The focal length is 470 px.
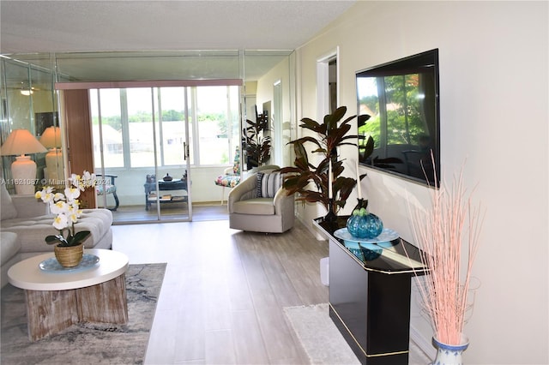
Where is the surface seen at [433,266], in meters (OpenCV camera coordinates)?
(0.69, 0.36, 2.02)

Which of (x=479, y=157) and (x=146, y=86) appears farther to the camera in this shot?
(x=146, y=86)

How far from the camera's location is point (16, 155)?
645 centimetres

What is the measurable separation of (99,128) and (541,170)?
6.44 metres

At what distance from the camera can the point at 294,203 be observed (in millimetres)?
6598

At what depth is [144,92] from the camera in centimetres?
705

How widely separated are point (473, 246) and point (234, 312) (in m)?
2.02

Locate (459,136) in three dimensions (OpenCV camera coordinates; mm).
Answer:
(1008, -250, 2543)

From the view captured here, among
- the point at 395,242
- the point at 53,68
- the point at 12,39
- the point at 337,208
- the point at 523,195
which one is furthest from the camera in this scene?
the point at 53,68

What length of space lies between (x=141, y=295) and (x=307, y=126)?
2.11 meters

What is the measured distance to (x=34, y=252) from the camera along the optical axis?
447 centimetres

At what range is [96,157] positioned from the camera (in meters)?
7.16

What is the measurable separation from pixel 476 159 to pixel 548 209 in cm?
56

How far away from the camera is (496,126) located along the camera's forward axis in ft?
7.20

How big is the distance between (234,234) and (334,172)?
2442 mm

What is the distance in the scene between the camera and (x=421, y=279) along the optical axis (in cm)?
310

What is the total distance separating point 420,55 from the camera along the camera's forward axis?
2.64m

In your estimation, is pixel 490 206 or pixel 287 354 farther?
pixel 287 354

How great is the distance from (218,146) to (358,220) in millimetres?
4965

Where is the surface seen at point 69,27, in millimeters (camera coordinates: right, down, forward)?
(-2230, -1688, 5082)

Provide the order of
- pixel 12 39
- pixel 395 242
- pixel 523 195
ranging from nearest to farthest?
pixel 523 195, pixel 395 242, pixel 12 39

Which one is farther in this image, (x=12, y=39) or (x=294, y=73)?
(x=294, y=73)

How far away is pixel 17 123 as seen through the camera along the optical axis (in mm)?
6766
